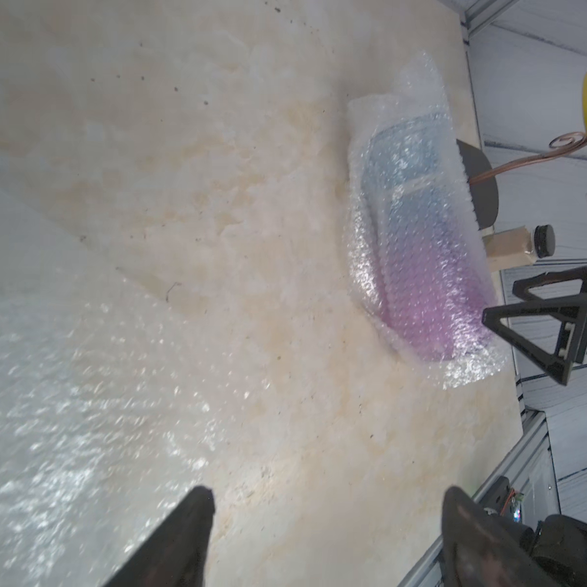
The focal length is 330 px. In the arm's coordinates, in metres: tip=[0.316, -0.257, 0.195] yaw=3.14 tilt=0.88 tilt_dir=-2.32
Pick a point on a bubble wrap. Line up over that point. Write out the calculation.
Bubble wrap: pixel (418, 270)
Going straight down, the gripper lands at: (152, 404)
Error right in the picture ≈ 0.210 m
Error up in the picture ≈ 0.103 m
Picture right, in the arm's axes = (cos(yaw), sin(yaw)) = (cos(3.14), sin(3.14)) = (-1.000, 0.002)
Picture up, in the arm's axes = (-sin(yaw), cos(yaw)) = (-0.002, -1.000)
Move = error right × picture right + error up × picture up = 0.210 × (-1.000, 0.002) + 0.103 × (-0.002, -1.000) = (-0.210, -0.103) m
Target = tip + move = (0.316, -0.257) + (-0.210, -0.103) = (0.106, -0.360) m
Distance to move = √((-0.210)² + (-0.103)²) = 0.234 m
Lined up to begin with (within 0.02 m)? 0.234 ≥ 0.02, so no
